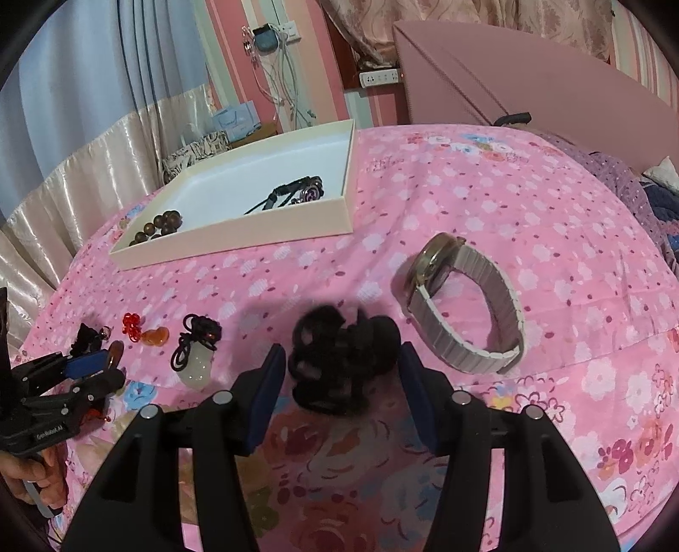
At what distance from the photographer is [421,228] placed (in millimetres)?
182

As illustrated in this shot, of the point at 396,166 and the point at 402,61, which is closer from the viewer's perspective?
the point at 396,166

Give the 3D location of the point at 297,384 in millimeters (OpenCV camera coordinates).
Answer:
(-22, 53, 123)

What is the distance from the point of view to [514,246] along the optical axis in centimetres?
15.1

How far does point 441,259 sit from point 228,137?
90.6 cm

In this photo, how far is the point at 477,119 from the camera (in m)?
0.71

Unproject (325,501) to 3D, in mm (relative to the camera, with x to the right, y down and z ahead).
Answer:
(-6, 94, 81)

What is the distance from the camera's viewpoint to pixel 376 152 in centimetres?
29.4

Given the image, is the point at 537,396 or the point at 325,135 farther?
the point at 325,135

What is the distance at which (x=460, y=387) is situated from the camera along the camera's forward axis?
0.347 ft

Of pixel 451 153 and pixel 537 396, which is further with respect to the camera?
pixel 451 153

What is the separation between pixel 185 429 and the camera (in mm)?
62

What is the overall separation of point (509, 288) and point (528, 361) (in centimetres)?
4.0

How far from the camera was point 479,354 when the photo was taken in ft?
0.31

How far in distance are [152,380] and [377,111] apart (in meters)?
1.08

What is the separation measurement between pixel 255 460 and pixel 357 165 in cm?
28.4

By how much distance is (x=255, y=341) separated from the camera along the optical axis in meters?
0.15

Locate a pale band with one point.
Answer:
[467,306]
